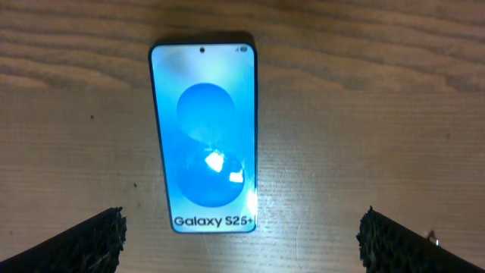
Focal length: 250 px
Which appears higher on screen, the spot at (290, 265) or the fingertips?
the fingertips
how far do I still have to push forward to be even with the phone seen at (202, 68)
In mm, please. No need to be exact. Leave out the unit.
103
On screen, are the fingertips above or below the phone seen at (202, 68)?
below
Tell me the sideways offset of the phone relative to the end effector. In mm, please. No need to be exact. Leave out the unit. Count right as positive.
-28
